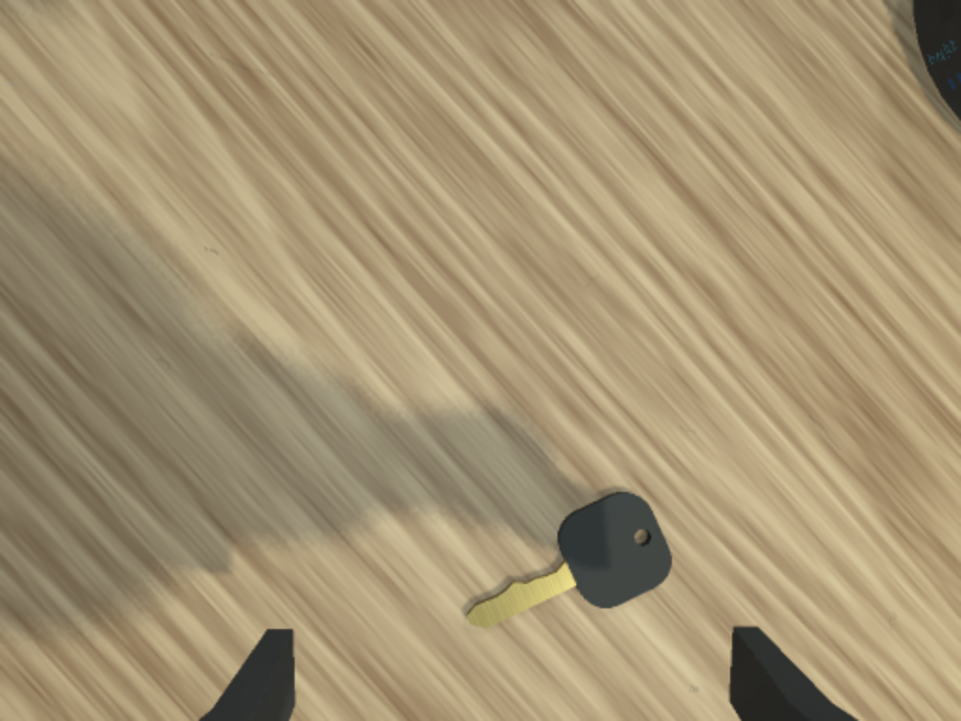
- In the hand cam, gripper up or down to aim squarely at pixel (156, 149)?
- Up
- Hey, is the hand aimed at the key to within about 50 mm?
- Yep
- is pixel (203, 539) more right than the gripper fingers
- Nope
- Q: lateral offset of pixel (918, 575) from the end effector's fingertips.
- Right by 105 mm
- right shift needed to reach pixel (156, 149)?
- Nope
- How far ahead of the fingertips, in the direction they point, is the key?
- 44 mm
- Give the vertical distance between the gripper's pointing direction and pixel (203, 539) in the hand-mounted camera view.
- Up by 7 mm
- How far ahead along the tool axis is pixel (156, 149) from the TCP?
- 62 mm
